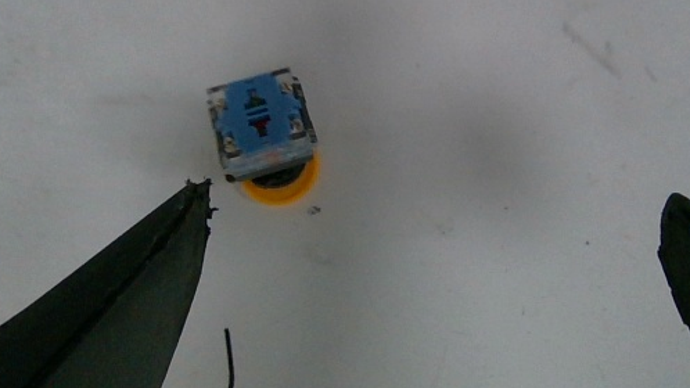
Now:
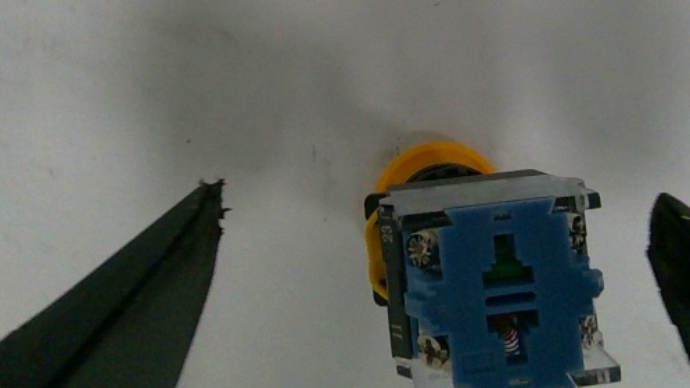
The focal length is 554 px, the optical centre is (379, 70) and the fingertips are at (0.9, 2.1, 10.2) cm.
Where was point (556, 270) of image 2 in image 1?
[275, 98]
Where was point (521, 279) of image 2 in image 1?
[261, 103]
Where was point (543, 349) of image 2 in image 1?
[273, 129]
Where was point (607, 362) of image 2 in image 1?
[304, 132]
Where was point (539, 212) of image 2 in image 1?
[265, 77]
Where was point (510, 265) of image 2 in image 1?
[256, 100]
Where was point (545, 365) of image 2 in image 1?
[274, 135]
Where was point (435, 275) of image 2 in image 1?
[226, 109]
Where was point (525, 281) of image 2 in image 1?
[263, 104]
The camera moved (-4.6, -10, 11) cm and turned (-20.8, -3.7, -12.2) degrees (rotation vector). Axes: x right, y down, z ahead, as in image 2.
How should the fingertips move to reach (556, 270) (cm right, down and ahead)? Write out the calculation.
In image 1: (275, 98)
Lens distortion: small
Corrected for the turn = (275, 98) rotated by (20.8, 3.7, 12.2) degrees = (326, -127)
Shift in y = -127 - 270 = -397 px
Pixels from centre = -127 - 70 = -197 px
Depth = (focal length * move down - pixels from centre * move ahead) / shift = (554 * (-10) - (-197) * 11) / (-397) = (-5540 - (-2167)) / (-397) = -3373 / (-397) = 8.5 cm
Right of the camera = (x - centre x) * depth / focal length = (556 - 379) * 8.5 / 554 = 2.7 cm
Down from the camera = (y - centre y) * depth / focal length = (270 - 70) * 8.5 / 554 = 3.1 cm
From the fingertips = (right, down, depth) - fingertips = (2.7, 3.1, 8.5) - (0.9, 2.1, 10.2) = (1.8, 1.0, -1.7) cm
Would the fingertips close on that exact spot? yes
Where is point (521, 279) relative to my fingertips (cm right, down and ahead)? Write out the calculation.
In image 1: (261, 103)
Lens distortion: small
Corrected for the turn = (261, 103) rotated by (20.8, 3.7, 12.2) degrees = (310, -125)
Shift in y = -125 - 279 = -404 px
Pixels from centre = -125 - 70 = -195 px
Depth = (focal length * move down - pixels from centre * move ahead) / shift = (554 * (-10) - (-195) * 11) / (-404) = (-5540 - (-2145)) / (-404) = -3395 / (-404) = 8.4 cm
Right of the camera = (x - centre x) * depth / focal length = (521 - 379) * 8.4 / 554 = 2.2 cm
Down from the camera = (y - centre y) * depth / focal length = (279 - 70) * 8.4 / 554 = 3.2 cm
From the fingertips = (right, down, depth) - fingertips = (2.2, 3.2, 8.4) - (0.9, 2.1, 10.2) = (1.3, 1.1, -1.8) cm
Would the fingertips close on that exact spot? yes
